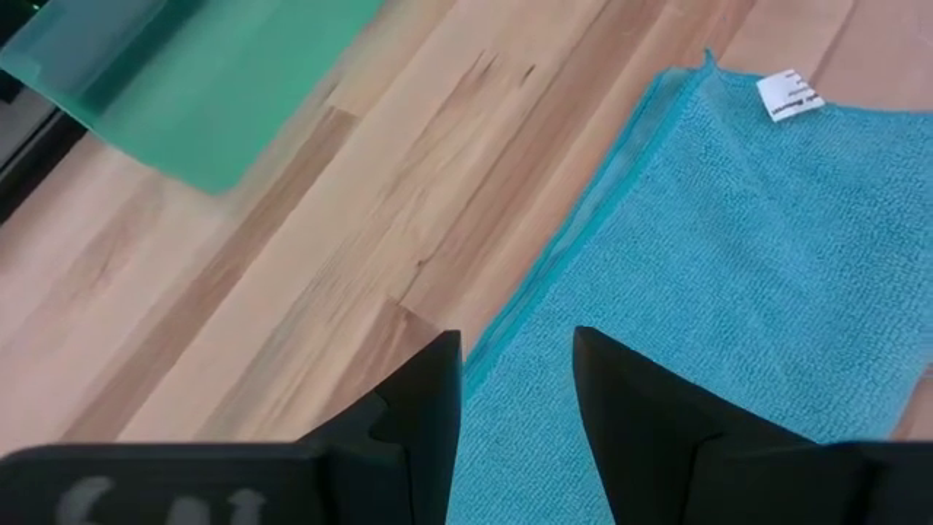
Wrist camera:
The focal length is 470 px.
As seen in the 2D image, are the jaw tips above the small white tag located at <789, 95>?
No.
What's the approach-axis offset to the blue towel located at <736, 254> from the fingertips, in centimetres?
~10.2 centimetres.
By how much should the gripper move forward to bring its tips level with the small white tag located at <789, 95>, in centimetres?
~13.9 centimetres.
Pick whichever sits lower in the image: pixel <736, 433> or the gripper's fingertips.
Pixel <736, 433>.
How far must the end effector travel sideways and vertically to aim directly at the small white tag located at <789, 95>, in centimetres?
Right: 13.9 centimetres / up: 5.6 centimetres.
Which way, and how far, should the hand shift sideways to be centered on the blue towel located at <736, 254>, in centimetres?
Right: 10.8 centimetres.
